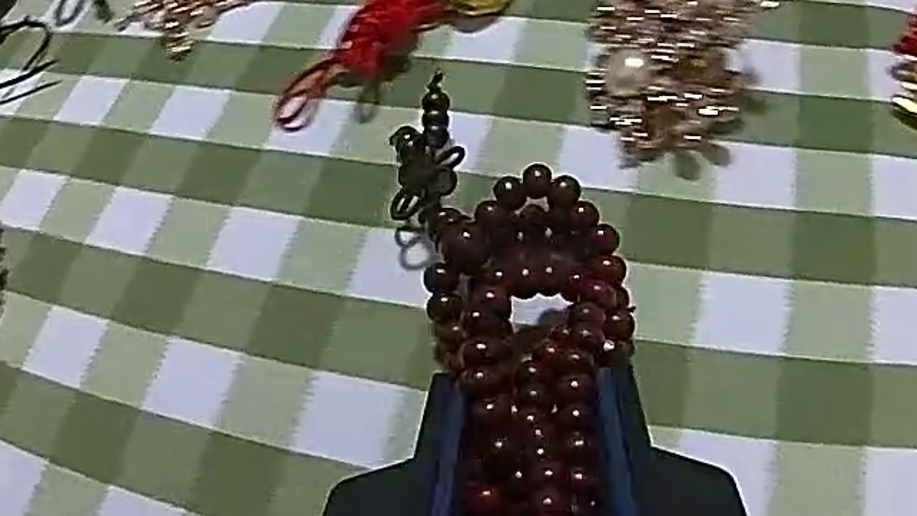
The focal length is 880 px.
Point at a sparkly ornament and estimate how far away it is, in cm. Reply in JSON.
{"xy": [668, 20], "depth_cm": 16.1}
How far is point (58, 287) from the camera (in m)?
0.150
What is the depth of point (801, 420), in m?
0.125
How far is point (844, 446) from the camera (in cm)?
12.2
